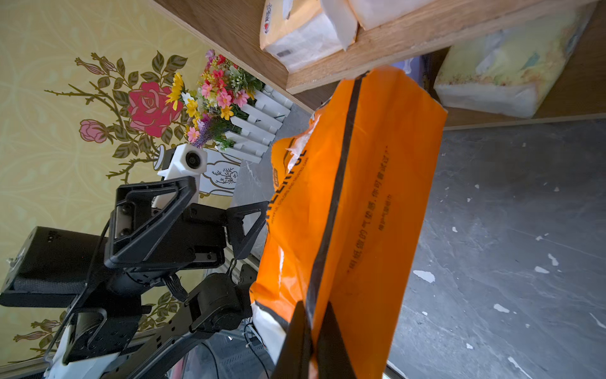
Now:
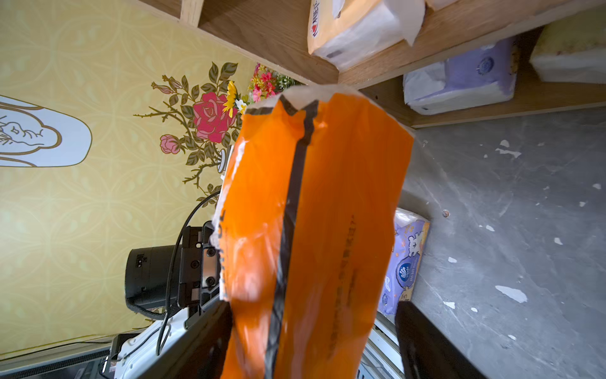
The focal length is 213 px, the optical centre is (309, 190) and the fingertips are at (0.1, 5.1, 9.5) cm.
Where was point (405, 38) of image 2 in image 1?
[343, 48]
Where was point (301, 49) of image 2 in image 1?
[253, 44]
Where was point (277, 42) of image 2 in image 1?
[229, 30]
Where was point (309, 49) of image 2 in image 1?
[261, 45]
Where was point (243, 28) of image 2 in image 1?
[195, 8]
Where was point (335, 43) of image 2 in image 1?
[284, 42]
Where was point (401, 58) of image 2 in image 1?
[340, 65]
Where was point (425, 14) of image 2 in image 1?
[357, 30]
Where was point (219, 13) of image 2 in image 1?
out of view
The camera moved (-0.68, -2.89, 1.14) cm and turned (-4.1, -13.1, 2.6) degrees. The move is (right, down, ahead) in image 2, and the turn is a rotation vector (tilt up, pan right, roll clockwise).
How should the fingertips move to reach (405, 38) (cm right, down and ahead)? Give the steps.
In image 1: (343, 48)
Lens distortion: small
Corrected for the turn = (343, 48) rotated by (4.1, 13.1, -2.6) degrees = (391, 12)
Shift in y = 12 - 38 = -26 px
Pixels from centre = 12 - 190 = -178 px
Depth = (focal length * move down - pixels from centre * move ahead) / shift = (213 * (-2.89) - (-178) * 1.14) / (-26) = (-615.57 - (-202.92)) / (-26) = -412.65 / (-26) = 15.9 cm
Right of the camera: about 7.2 cm
Down from the camera: about -10.6 cm
Offset = (right, down, depth) - fingertips = (7.2, -10.6, 15.9) - (0.1, 5.1, 9.5) = (7.1, -15.7, 6.4) cm
Would the fingertips close on that exact spot? no
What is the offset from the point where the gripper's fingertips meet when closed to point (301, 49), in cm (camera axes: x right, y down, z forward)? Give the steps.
In image 1: (253, 44)
Lens distortion: small
Corrected for the turn = (253, 44) rotated by (4.1, 13.1, -2.6) degrees = (294, 28)
Shift in y = 28 - 49 = -21 px
Pixels from centre = 28 - 190 = -162 px
Depth = (focal length * move down - pixels from centre * move ahead) / shift = (213 * (-2.89) - (-162) * 1.14) / (-21) = (-615.57 - (-184.68)) / (-21) = -430.89 / (-21) = 20.5 cm
Right of the camera: about -0.8 cm
Down from the camera: about -12.7 cm
Offset = (right, down, depth) - fingertips = (-0.8, -12.7, 20.5) - (0.1, 5.1, 9.5) = (-0.9, -17.8, 11.0) cm
Would the fingertips close on that exact spot? no
